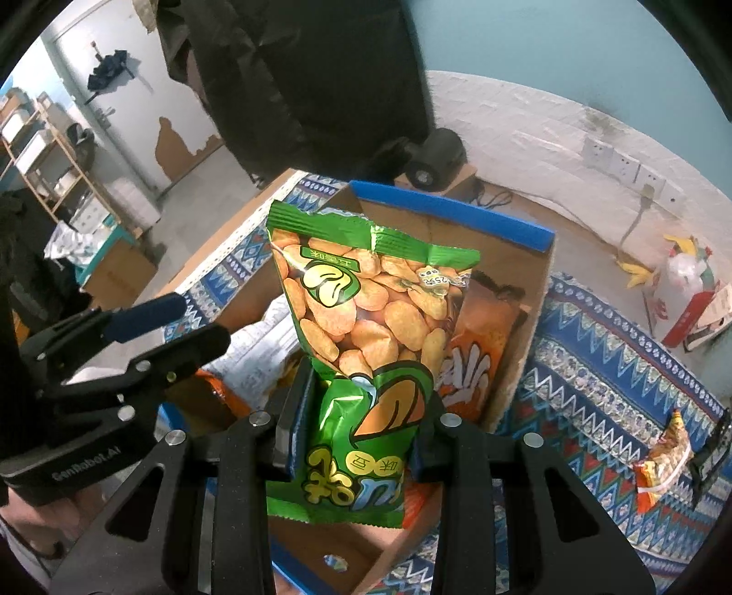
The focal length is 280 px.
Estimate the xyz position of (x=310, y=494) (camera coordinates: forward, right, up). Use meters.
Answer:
(0.075, -0.014, -0.064)

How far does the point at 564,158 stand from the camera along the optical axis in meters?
0.551

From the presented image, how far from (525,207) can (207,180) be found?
6.296 feet

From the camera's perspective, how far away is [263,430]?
70 millimetres

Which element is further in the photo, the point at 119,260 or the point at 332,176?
the point at 119,260

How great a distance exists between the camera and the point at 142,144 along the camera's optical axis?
4.977 feet

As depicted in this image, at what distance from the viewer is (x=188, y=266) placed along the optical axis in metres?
0.476

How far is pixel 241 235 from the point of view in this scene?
1.584ft

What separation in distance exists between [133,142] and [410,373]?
2.524 metres

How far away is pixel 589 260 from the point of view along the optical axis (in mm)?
624

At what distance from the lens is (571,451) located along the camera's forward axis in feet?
0.579

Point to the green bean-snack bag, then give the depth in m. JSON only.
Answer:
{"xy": [366, 321], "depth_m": 0.078}

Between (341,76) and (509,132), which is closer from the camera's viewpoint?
(341,76)

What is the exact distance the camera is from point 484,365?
0.158 m

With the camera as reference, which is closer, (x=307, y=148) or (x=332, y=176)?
(x=307, y=148)

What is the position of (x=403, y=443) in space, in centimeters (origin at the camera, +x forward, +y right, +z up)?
(7.4, 1.4, -4.3)

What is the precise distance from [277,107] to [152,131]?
196.1cm

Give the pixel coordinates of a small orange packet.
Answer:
(664,458)

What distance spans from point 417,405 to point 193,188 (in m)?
2.145
